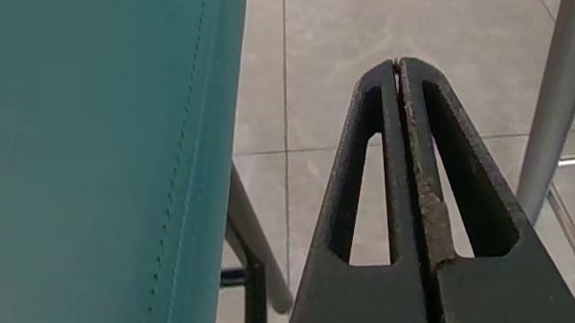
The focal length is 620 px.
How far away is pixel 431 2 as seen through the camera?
1.43 meters

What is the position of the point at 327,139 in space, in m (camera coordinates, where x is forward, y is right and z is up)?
(1.116, 0.076, 0.042)

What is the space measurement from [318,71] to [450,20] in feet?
1.16

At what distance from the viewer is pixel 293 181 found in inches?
41.39

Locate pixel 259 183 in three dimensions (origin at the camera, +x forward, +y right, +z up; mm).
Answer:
(1053, -42, -35)

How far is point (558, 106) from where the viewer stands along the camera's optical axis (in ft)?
2.26

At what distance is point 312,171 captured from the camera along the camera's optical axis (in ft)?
3.50

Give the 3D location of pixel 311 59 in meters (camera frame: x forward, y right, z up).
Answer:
(1.288, 0.054, 0.215)

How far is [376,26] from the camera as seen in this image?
1.36 m

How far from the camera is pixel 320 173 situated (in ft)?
3.48

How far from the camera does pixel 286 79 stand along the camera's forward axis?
49.02 inches

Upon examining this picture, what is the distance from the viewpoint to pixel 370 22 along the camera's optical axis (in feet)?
4.52

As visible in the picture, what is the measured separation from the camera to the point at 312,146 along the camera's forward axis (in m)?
1.11
